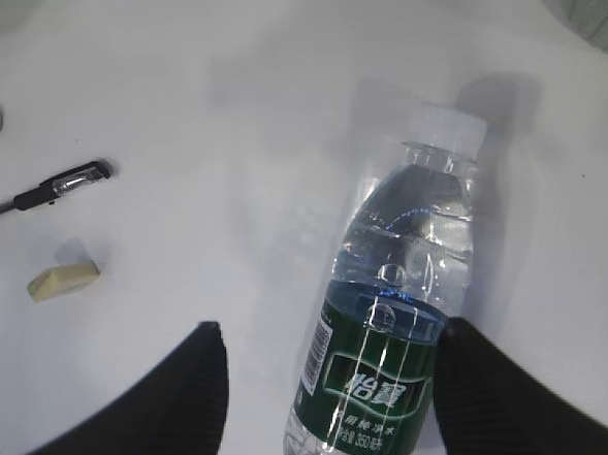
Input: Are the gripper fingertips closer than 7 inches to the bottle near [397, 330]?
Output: yep
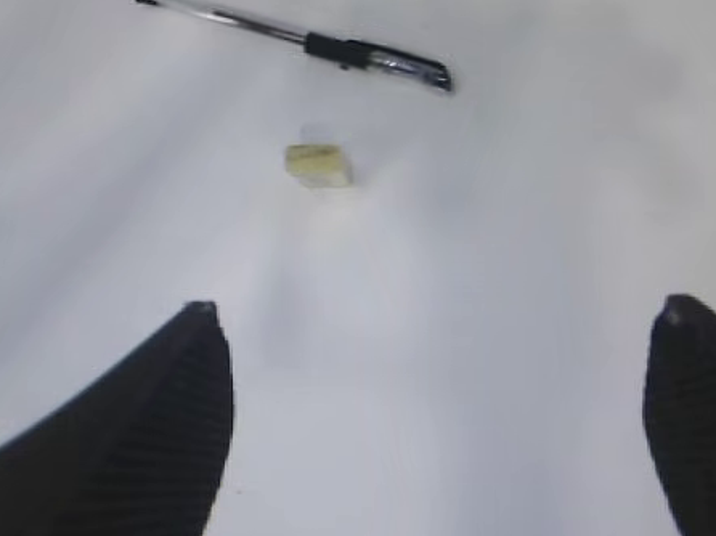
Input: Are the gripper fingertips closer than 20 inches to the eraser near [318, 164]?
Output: yep
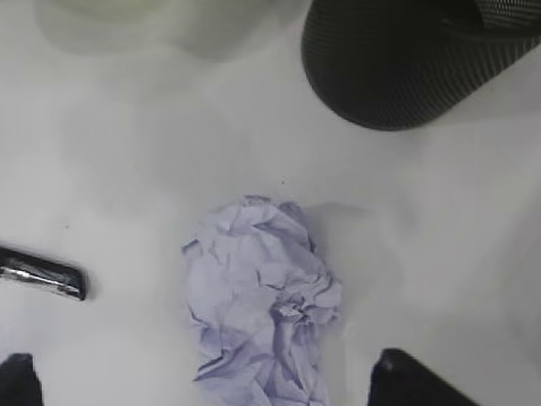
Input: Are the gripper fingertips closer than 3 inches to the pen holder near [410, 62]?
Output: nope
